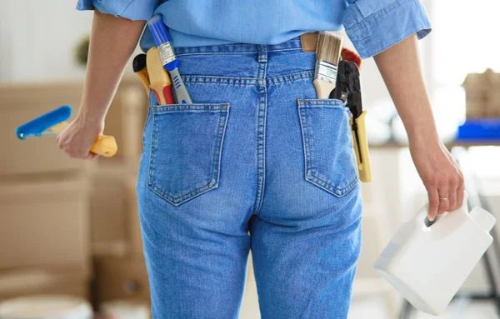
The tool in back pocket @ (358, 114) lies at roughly 1.62 meters from the camera.
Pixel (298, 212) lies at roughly 1.49 meters from the camera.
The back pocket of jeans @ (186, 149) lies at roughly 1.48 meters from the camera.
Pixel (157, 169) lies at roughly 1.51 meters from the camera.
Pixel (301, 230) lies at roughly 1.51 meters from the camera.
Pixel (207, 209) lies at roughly 1.48 meters from the camera.
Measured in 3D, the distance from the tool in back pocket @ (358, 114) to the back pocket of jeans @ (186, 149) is 0.32 meters.
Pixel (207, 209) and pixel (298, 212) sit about 0.14 meters from each other.
